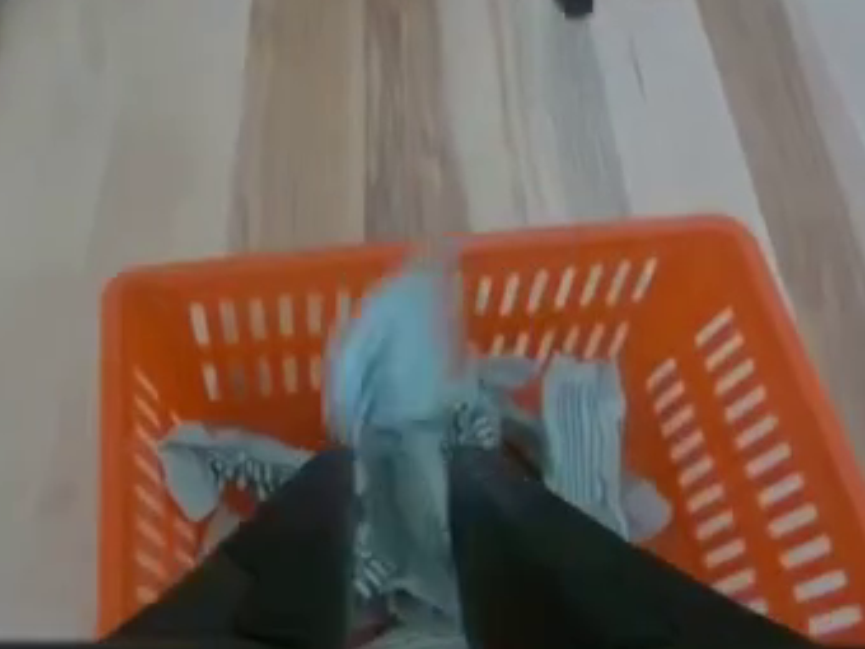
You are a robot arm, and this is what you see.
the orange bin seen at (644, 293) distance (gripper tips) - 12.6 cm
